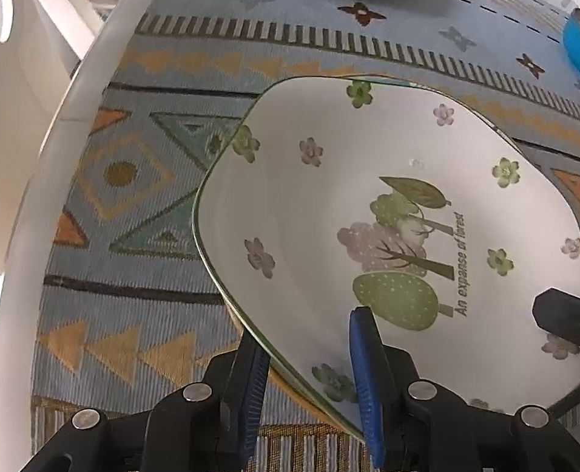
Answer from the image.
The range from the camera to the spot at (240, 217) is 0.135 m.
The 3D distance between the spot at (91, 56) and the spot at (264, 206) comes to 0.193 m.
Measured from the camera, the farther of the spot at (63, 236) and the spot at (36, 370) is the spot at (63, 236).
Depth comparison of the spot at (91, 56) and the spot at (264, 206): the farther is the spot at (91, 56).
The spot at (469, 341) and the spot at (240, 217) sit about 0.110 m from each other.
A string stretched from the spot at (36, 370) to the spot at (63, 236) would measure 0.070 m.
